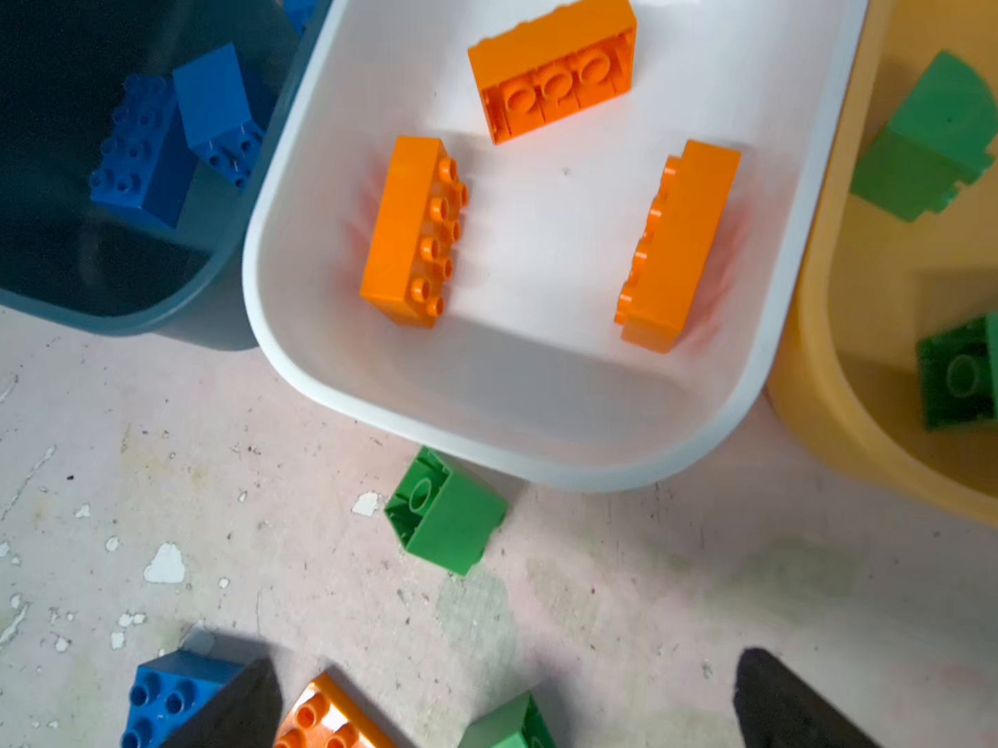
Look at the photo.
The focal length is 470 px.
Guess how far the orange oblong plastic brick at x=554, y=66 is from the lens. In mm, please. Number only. 186
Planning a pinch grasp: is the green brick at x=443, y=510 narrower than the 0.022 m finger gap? no
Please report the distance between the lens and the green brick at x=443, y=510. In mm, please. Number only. 169
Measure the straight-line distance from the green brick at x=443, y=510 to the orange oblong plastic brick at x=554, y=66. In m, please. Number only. 0.168
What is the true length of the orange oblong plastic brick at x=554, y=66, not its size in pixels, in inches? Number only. 2.5
